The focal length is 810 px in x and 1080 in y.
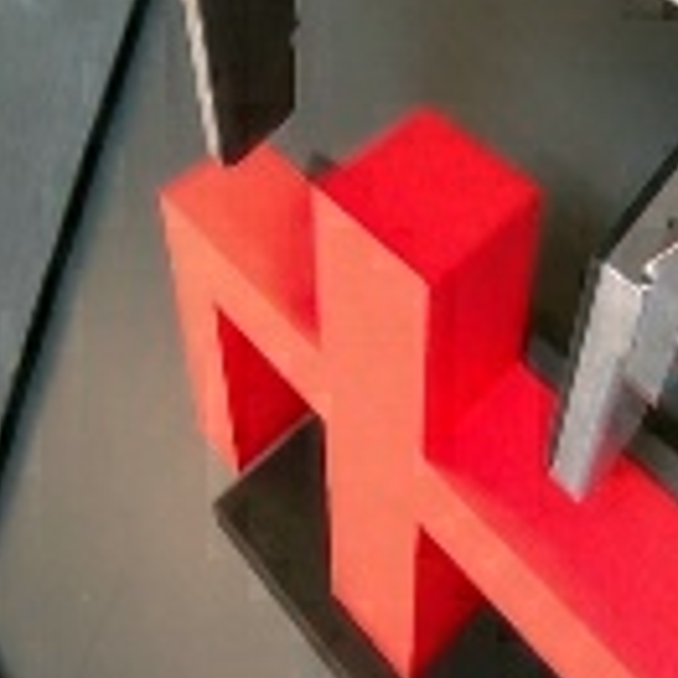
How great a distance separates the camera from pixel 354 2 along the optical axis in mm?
268

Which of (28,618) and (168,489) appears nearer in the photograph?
(168,489)

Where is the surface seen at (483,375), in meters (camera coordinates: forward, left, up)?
(0.160, -0.029, -0.006)

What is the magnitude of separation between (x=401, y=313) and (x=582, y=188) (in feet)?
0.312

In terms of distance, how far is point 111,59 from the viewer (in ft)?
1.071

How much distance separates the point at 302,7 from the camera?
0.281m

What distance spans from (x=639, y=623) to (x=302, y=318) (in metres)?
0.085

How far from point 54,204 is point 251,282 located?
0.181 meters

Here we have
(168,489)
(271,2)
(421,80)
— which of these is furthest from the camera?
(168,489)

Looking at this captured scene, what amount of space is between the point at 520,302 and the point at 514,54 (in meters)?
0.092

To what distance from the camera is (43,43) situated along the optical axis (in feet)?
1.065

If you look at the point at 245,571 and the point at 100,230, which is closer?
the point at 245,571

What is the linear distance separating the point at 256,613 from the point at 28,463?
14.1 cm

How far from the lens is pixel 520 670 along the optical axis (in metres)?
0.202

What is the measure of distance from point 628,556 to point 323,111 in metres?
0.166

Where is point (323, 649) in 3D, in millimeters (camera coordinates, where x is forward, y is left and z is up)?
(209, 4, -62)

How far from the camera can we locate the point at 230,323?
21.4 cm

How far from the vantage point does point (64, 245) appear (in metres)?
0.353

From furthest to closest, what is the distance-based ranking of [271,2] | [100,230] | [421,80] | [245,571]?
[100,230]
[245,571]
[421,80]
[271,2]

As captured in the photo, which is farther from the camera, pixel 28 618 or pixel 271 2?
pixel 28 618

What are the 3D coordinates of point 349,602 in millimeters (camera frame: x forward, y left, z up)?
(211, -3, -53)

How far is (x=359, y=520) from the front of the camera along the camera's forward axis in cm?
18.7

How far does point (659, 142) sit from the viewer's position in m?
0.205
